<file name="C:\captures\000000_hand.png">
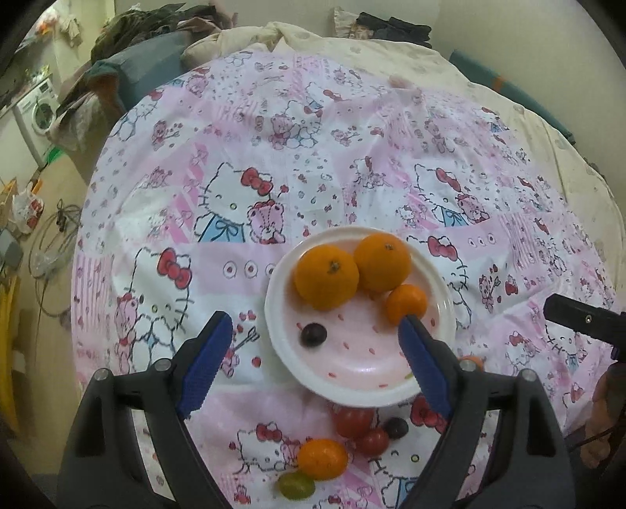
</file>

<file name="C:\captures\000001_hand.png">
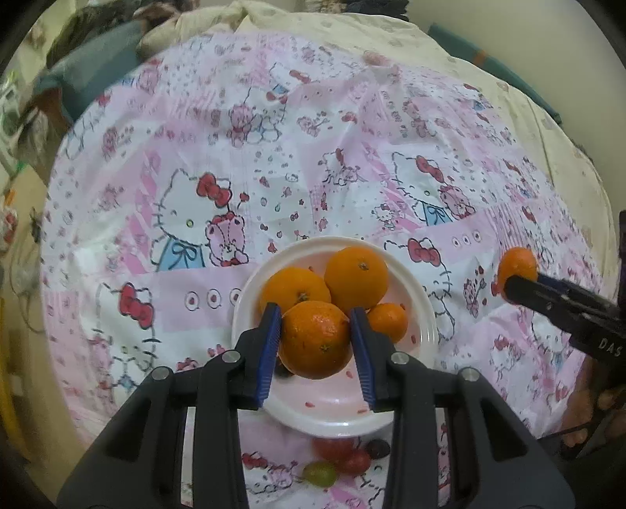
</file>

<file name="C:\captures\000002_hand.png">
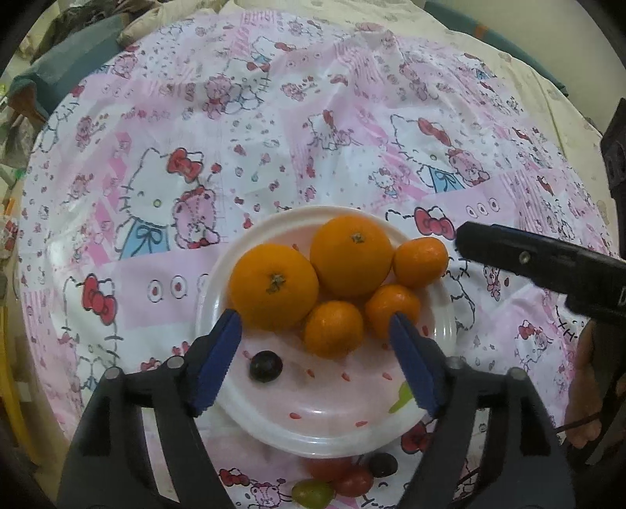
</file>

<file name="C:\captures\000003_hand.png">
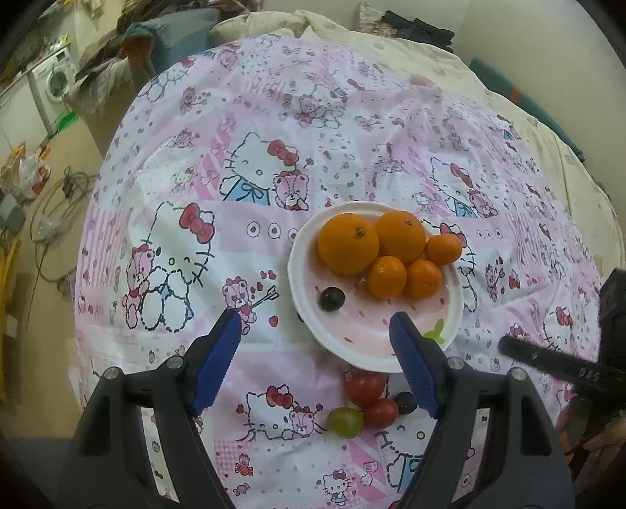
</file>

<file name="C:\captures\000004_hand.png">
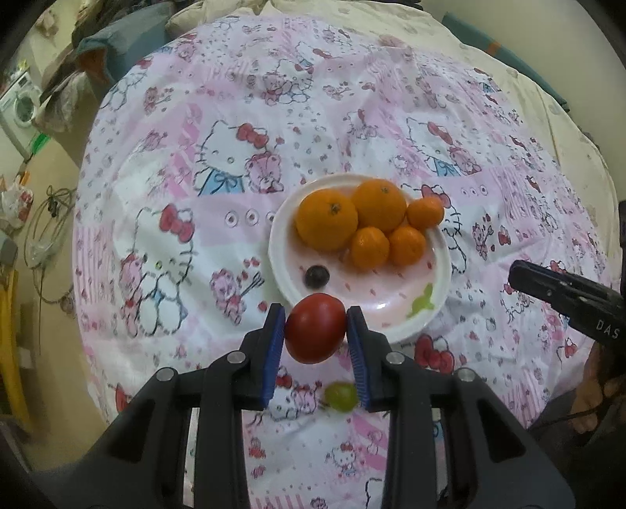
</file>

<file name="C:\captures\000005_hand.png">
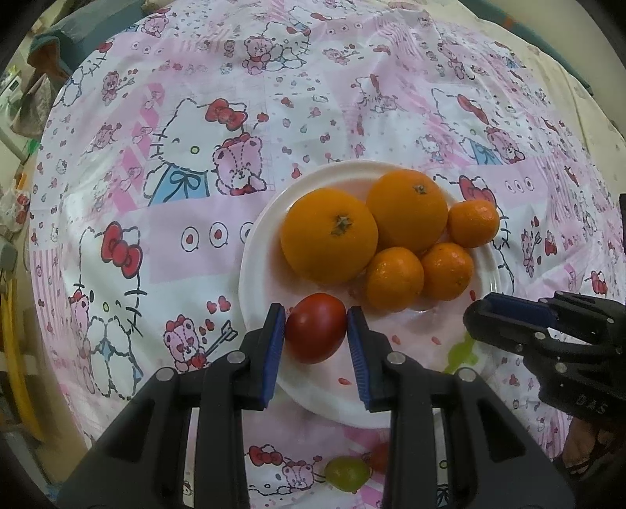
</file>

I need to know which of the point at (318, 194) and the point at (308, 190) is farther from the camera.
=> The point at (308, 190)
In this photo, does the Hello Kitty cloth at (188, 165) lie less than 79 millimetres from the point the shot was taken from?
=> No
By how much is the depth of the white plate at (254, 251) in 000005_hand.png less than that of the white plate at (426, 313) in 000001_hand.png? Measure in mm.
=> 76 millimetres
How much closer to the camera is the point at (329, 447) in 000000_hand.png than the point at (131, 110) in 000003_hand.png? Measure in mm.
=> 79 millimetres
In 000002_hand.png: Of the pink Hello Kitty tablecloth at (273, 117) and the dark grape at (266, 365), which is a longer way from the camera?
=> The pink Hello Kitty tablecloth
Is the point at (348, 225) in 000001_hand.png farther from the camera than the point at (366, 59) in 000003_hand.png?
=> No
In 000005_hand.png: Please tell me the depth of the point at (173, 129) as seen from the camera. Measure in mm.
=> 186 millimetres
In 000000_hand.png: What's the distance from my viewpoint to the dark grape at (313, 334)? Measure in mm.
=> 215 millimetres
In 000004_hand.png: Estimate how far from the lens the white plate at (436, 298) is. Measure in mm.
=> 225 millimetres
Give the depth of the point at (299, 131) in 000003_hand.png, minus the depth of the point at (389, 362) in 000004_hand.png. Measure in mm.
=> 270 millimetres
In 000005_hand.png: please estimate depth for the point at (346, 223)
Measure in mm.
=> 133 millimetres
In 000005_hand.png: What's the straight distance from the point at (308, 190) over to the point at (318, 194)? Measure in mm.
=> 36 millimetres
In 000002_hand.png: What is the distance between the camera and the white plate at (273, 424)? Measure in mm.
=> 131 millimetres
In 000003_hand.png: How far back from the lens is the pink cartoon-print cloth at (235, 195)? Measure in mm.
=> 256 millimetres
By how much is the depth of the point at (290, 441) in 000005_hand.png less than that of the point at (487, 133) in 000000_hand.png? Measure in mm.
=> 402 millimetres
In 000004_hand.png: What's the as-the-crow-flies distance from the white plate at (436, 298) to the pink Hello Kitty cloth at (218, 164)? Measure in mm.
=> 291 millimetres
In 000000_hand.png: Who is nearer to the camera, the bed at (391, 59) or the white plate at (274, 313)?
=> The white plate
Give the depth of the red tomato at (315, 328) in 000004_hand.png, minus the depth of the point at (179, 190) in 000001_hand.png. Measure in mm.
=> -143 millimetres
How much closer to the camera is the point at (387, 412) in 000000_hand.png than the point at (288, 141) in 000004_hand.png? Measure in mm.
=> 106 millimetres
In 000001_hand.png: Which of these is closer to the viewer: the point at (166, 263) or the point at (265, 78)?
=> The point at (166, 263)
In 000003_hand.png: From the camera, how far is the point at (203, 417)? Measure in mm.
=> 147 millimetres
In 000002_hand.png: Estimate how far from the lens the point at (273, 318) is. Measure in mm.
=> 149 millimetres
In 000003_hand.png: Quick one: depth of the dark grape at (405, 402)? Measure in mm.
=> 182 millimetres
